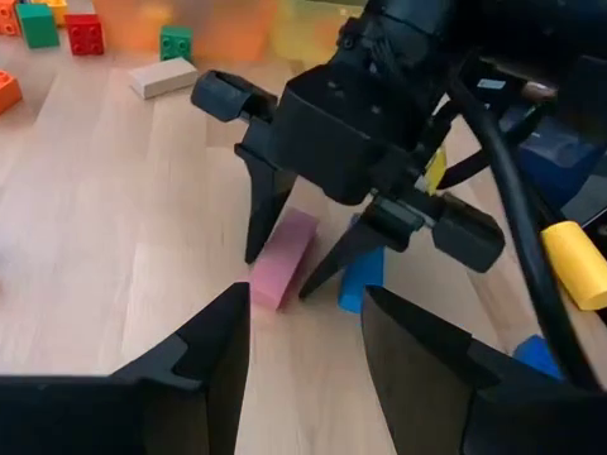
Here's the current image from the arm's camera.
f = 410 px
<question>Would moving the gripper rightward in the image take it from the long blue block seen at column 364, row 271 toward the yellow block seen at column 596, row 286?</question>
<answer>yes</answer>
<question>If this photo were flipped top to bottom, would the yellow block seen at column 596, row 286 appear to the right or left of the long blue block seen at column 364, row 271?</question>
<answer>right</answer>
